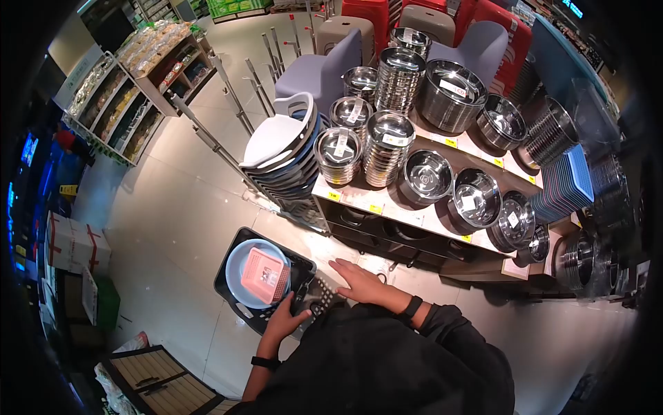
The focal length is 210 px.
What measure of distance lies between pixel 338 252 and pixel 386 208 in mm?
809

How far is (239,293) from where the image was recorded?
0.849 m

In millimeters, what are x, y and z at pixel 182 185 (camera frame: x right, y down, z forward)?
(-1768, -228, 2043)

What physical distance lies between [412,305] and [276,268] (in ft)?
2.138

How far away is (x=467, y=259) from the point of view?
851 millimetres

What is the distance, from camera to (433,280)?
1.223m

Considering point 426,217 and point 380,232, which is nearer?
point 426,217

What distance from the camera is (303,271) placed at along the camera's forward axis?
1.287 metres

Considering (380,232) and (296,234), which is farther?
(296,234)

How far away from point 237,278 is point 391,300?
772 millimetres

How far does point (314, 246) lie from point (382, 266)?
1.517 ft

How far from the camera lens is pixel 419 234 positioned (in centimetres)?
83.9

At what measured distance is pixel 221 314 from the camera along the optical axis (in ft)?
3.952

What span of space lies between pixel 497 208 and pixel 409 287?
0.834 metres

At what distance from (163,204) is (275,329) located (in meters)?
2.515

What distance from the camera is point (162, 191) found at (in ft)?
6.034

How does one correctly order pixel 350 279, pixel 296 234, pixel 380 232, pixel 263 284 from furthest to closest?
pixel 296 234, pixel 380 232, pixel 263 284, pixel 350 279

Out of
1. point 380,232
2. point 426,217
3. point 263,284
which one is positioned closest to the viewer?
point 426,217

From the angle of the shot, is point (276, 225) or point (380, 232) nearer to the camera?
point (380, 232)

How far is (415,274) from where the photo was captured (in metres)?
1.249

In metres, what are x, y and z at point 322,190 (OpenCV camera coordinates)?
(-0.032, -0.044, 0.670)

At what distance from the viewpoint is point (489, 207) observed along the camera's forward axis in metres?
0.544

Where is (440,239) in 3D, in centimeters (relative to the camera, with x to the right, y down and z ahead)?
(45.7, 14.7, 80.1)
